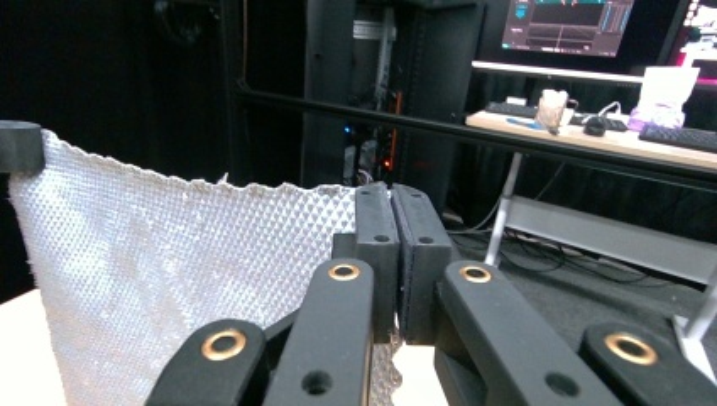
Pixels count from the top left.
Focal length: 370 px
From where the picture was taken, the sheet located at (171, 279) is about 18 cm away.
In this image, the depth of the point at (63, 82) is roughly 105 cm.
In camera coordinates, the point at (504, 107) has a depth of 130 cm.
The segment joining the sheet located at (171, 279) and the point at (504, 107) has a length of 133 cm.
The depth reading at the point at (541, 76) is 133 cm.
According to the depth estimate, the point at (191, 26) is 126 cm from the camera.
